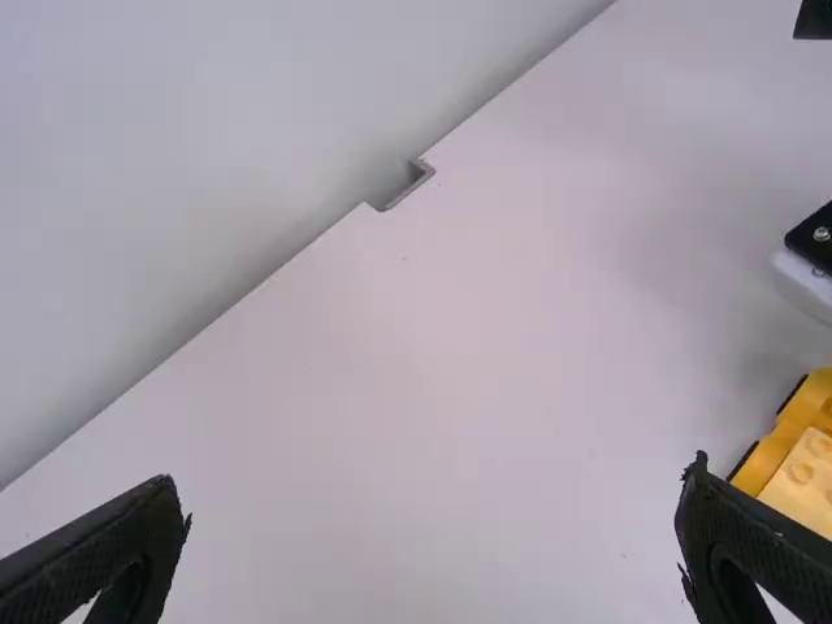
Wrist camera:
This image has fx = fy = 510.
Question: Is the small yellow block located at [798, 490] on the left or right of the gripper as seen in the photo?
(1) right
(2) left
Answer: (1) right

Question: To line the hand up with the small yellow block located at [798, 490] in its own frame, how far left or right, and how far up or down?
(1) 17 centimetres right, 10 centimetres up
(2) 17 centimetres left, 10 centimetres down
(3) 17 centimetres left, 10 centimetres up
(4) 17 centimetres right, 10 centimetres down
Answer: (4) 17 centimetres right, 10 centimetres down

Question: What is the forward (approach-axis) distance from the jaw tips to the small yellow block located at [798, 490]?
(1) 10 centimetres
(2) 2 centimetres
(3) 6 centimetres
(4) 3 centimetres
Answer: (1) 10 centimetres

